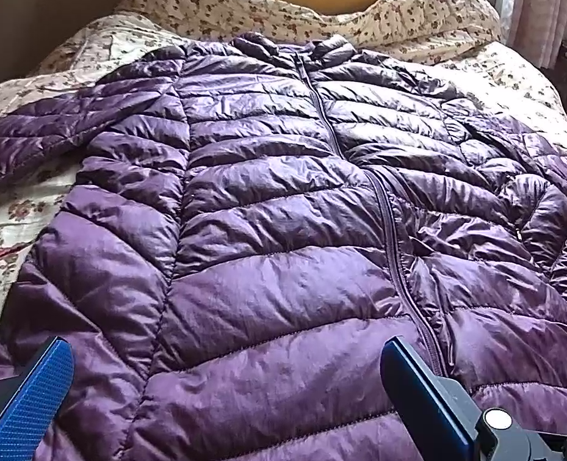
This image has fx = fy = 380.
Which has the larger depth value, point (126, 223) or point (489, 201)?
point (489, 201)

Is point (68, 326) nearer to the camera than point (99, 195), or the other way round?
point (68, 326)

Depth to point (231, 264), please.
about 20.5 cm

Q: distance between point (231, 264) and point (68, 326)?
about 9.4 cm

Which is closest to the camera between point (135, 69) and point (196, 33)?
point (135, 69)

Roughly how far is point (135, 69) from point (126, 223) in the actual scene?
about 29.1 cm

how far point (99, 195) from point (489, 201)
about 31.0 cm

